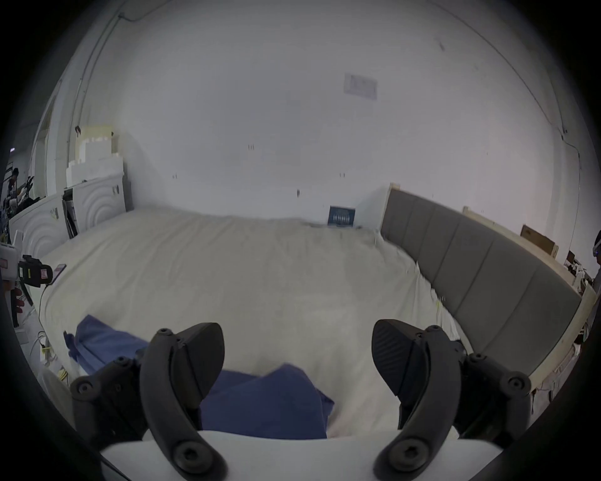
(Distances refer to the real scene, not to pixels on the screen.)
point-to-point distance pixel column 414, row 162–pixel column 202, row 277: 139.8 cm
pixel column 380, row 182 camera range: 109.1 cm
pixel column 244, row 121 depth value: 96.4 cm
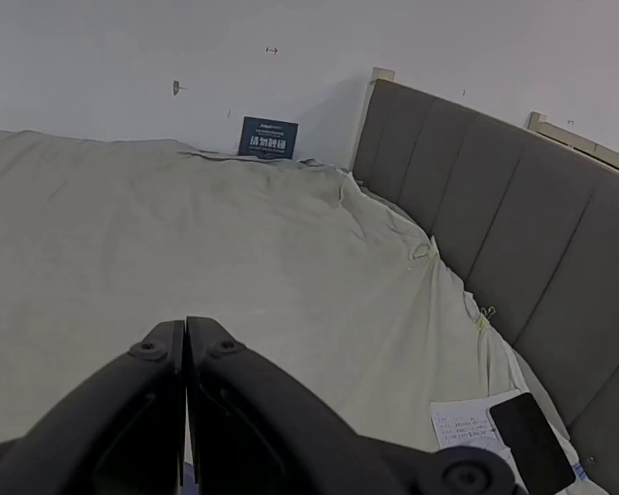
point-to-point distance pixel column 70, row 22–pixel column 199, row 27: 39.3 cm
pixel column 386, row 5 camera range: 108.8 cm
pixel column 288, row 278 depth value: 62.2 cm
